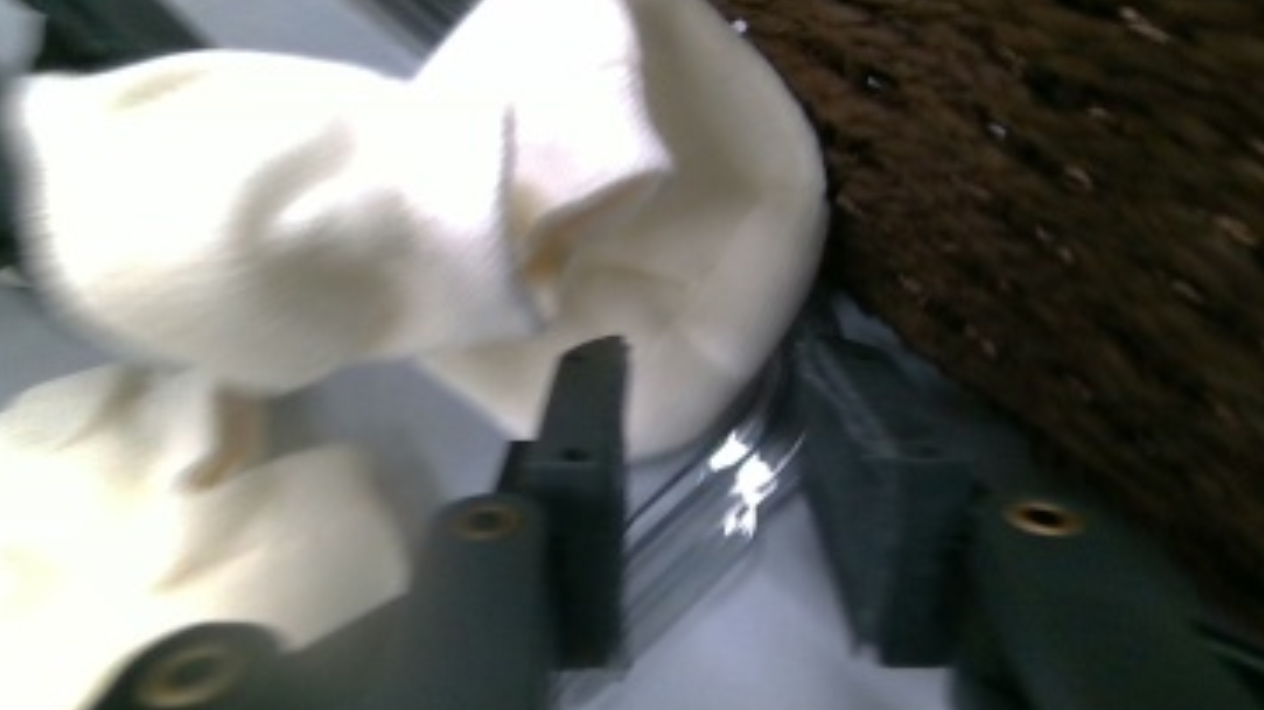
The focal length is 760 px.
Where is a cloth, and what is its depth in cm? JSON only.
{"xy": [302, 218], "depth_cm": 6.7}
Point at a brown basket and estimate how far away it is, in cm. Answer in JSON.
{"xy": [1097, 99], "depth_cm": 7.3}
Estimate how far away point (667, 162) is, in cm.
7.6
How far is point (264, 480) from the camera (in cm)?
13.4
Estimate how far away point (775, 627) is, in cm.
11.3
